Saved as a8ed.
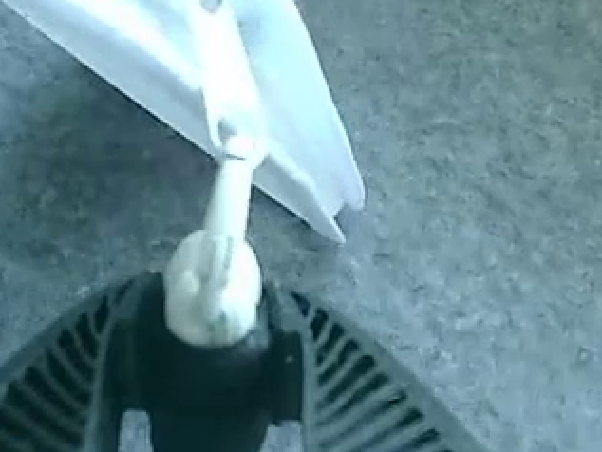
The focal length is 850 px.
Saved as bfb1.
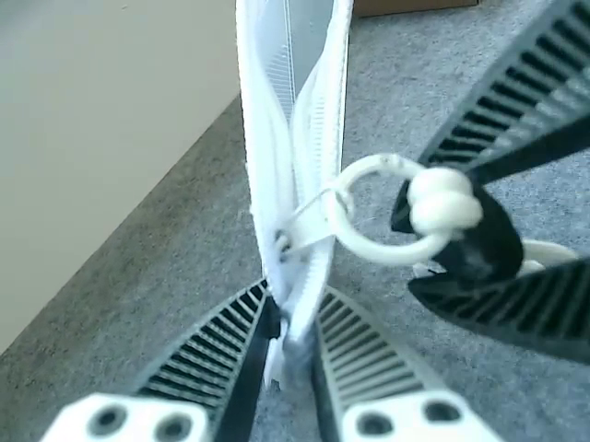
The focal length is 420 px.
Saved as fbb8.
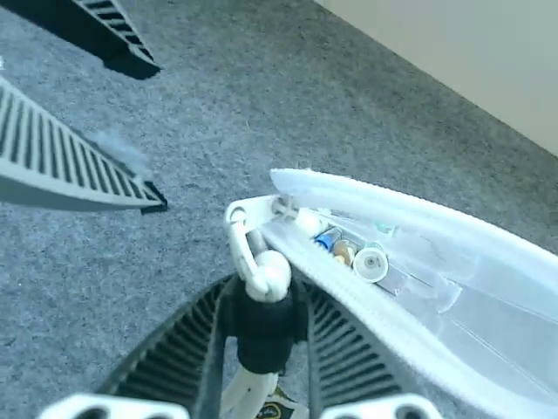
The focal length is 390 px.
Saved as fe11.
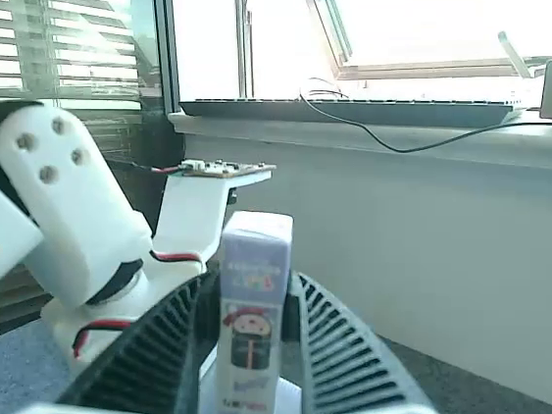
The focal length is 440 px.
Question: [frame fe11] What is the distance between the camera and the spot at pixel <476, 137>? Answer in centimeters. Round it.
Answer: About 40 centimetres

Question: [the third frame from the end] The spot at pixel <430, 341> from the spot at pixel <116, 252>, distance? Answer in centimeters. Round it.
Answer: About 32 centimetres

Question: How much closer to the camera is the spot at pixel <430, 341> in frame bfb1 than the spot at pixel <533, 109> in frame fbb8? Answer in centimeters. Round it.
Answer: 20 centimetres

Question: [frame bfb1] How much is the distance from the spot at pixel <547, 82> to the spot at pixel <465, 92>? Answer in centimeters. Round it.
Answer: About 31 centimetres

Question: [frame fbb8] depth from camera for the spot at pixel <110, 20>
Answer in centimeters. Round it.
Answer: About 13 centimetres

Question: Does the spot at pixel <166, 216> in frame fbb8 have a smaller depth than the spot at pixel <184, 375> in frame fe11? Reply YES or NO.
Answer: NO

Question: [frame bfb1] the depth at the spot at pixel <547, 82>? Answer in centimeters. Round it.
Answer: About 8 centimetres

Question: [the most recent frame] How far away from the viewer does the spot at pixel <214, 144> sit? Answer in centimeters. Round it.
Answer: About 70 centimetres

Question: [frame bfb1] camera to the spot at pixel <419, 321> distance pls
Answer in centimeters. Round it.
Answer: About 25 centimetres

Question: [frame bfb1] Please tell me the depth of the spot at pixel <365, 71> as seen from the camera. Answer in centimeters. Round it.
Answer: About 44 centimetres

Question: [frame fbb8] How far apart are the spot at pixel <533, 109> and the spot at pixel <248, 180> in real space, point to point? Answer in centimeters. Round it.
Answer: About 33 centimetres

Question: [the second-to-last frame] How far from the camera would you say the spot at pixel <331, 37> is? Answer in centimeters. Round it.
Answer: About 46 centimetres

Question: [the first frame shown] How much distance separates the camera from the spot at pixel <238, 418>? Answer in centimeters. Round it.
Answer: About 12 centimetres

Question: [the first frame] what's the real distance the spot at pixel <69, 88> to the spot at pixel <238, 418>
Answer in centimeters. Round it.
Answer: About 21 centimetres

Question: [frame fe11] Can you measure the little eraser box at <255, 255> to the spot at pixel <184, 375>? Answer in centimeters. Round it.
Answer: About 3 centimetres

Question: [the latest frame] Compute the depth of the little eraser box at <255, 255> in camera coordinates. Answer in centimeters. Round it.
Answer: About 11 centimetres

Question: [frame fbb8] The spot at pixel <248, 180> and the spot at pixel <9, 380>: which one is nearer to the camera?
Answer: The spot at pixel <9, 380>

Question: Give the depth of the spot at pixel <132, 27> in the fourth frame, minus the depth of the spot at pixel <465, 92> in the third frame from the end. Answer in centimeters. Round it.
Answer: 37 centimetres

